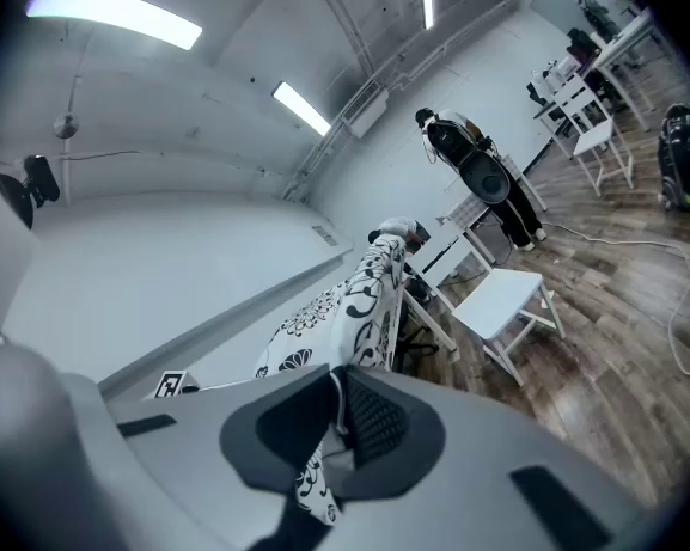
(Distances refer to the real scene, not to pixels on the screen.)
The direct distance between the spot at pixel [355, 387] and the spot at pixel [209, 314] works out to 4.2ft.
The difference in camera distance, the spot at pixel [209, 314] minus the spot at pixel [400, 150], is -5.2ft.
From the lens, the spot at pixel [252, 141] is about 5.9ft away.
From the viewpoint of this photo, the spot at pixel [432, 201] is 8.7ft away.
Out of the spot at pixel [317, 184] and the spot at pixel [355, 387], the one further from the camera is the spot at pixel [317, 184].
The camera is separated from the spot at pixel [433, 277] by 3.1ft.
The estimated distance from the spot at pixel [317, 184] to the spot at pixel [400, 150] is 5.4ft.
